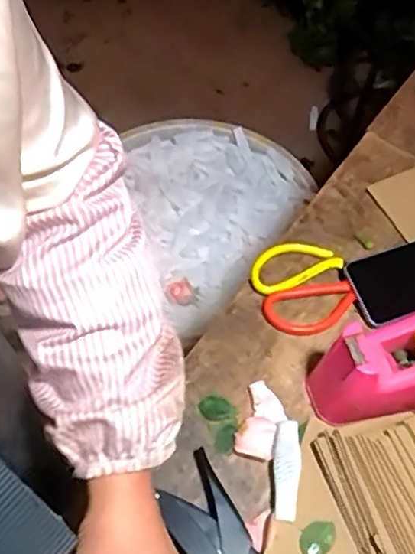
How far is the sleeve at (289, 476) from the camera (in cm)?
55.0
